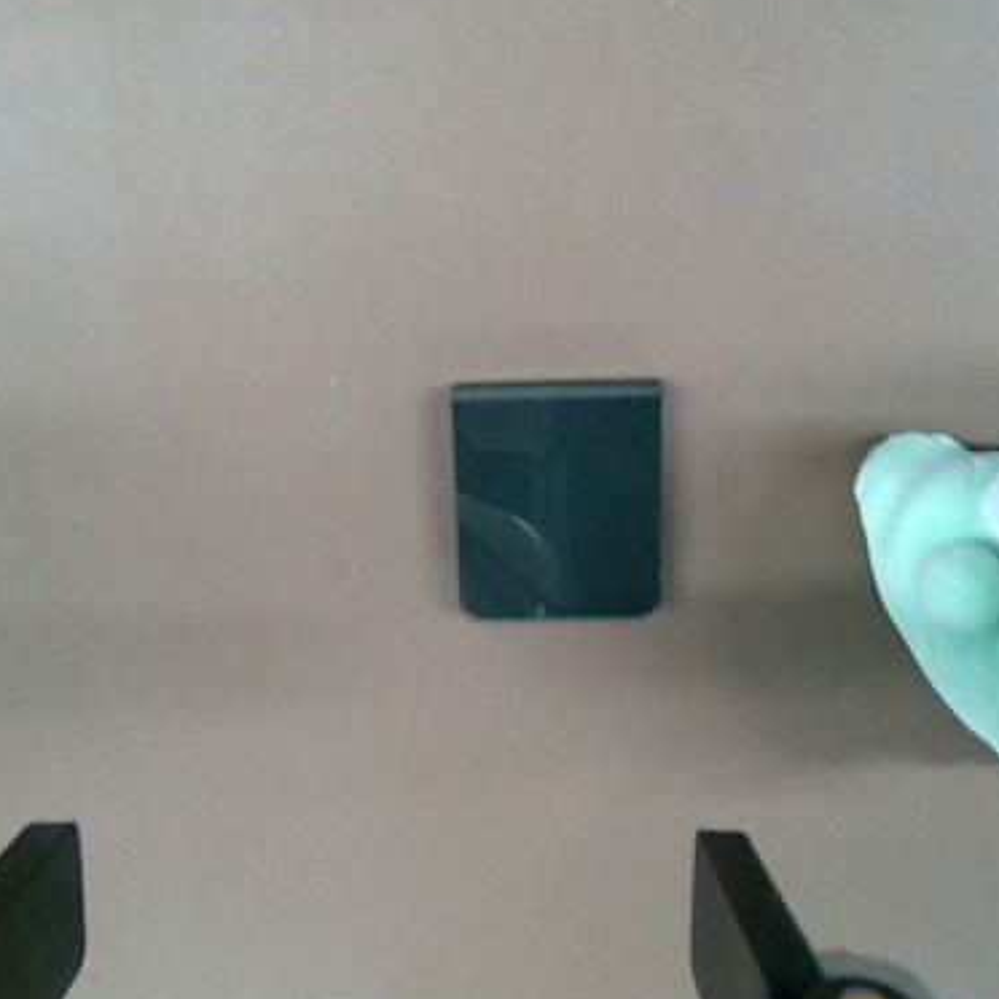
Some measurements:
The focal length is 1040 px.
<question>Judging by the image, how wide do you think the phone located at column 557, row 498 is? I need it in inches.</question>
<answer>2.9 inches</answer>
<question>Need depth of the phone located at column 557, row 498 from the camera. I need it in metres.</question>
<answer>0.361 metres</answer>
